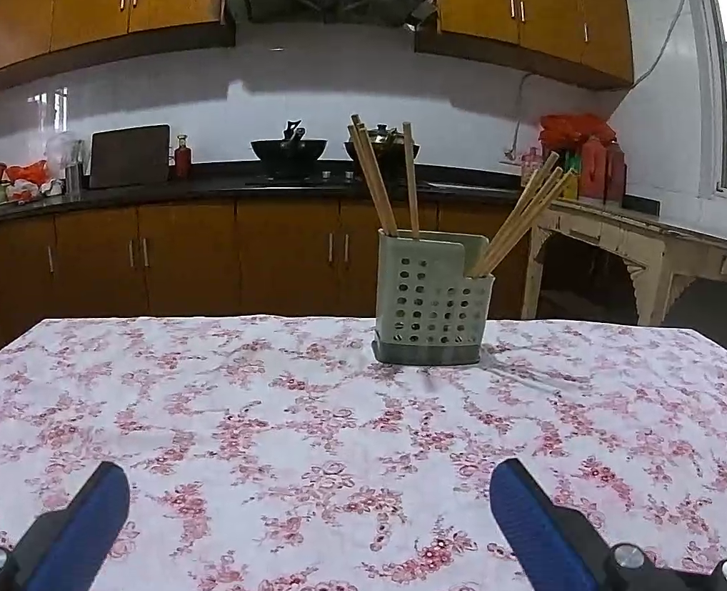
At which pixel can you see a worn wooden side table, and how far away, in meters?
[663, 251], 0.937 meters

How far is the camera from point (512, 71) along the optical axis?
2079 mm

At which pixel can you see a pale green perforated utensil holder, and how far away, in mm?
[433,308], 484 mm

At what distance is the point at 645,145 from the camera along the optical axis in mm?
1832

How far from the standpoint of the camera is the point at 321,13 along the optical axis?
174.9cm

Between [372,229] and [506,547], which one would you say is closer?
[506,547]

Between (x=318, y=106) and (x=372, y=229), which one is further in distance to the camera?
(x=318, y=106)

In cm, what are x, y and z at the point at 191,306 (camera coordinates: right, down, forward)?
(-66.6, 3.3, 161.2)

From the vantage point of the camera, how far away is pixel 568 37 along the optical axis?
5.583ft

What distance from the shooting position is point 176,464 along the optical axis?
296 millimetres

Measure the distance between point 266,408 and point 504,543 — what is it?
241 millimetres

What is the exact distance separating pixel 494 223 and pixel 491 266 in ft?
4.31

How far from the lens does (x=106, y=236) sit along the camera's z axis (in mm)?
1470

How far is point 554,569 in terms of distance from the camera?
0.249 feet

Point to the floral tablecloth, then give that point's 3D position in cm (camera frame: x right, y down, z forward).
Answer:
(285,451), at (-6.1, 12.4, 33.0)

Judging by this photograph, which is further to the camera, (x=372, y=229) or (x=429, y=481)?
(x=372, y=229)

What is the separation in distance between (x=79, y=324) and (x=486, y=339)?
593mm

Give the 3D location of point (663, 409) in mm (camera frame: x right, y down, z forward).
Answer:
(362, 120, 421)

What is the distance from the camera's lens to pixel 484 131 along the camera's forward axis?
2.15 meters

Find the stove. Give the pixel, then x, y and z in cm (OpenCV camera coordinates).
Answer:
[279,182], at (-31.5, -44.2, 164.3)

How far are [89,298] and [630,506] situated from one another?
5.991 feet
